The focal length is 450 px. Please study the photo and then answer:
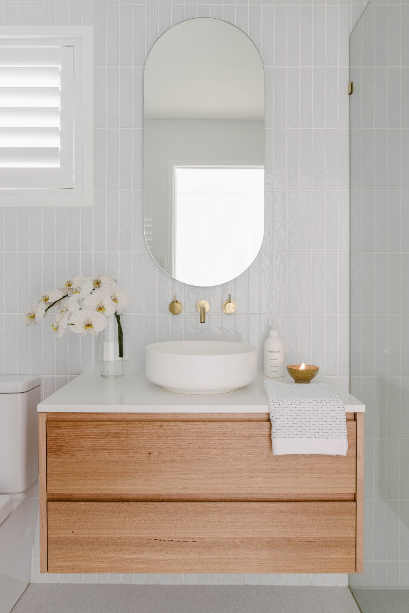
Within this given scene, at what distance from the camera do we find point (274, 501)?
1.26 m

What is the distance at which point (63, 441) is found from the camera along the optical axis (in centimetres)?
125

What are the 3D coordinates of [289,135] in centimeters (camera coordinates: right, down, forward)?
(32, -65, 170)

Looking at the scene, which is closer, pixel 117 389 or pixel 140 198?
pixel 117 389

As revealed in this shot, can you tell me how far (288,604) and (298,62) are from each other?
79.4 inches

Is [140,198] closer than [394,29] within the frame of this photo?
No

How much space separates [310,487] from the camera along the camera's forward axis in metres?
1.25

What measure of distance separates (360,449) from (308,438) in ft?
0.52

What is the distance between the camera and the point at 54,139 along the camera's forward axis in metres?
1.72

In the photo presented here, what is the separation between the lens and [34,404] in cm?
163

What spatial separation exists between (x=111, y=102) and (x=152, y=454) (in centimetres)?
129

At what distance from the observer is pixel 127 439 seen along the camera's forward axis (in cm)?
125

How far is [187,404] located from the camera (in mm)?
1250

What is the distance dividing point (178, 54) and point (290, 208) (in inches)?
28.1

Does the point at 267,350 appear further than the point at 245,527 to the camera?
Yes

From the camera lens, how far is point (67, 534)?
1255mm

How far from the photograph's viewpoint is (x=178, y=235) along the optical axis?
1.71 meters

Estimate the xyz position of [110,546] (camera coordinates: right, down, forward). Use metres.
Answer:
(-0.26, 0.68, 1.26)

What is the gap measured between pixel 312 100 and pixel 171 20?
24.0 inches

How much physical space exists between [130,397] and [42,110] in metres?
1.16

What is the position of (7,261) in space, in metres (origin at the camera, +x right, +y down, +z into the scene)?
(-0.76, -0.17, 1.73)
